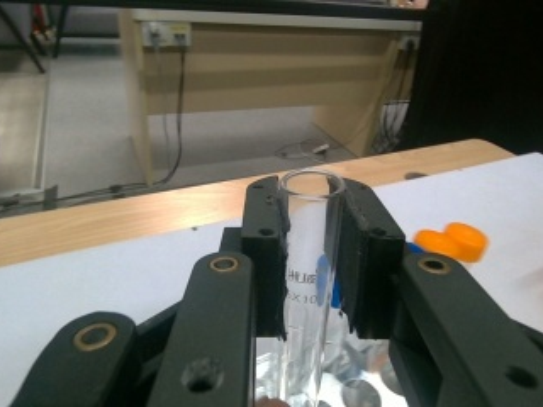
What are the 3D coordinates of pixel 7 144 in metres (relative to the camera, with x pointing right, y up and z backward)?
(-1.352, 0.300, -1.858)

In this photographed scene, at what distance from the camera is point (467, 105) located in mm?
1409

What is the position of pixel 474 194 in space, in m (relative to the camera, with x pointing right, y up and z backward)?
(0.266, 0.012, -0.485)

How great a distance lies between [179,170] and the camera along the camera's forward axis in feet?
5.867

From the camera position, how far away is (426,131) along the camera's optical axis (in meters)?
1.499

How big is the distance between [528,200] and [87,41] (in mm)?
4567

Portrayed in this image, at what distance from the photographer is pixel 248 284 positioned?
6.8 centimetres

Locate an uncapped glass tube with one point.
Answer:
[307, 280]

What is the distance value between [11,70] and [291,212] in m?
3.680

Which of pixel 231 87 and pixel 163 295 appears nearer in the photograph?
pixel 163 295

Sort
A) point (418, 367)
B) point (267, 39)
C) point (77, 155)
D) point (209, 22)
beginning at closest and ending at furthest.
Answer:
point (418, 367) < point (209, 22) < point (267, 39) < point (77, 155)

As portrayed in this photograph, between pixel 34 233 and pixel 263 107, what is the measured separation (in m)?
1.450

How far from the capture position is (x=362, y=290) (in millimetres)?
84

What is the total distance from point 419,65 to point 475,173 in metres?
1.087

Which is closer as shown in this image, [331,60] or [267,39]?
[267,39]

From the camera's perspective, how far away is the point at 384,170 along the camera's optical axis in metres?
0.559

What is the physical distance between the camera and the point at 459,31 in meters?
1.307

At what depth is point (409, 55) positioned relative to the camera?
1.802 metres
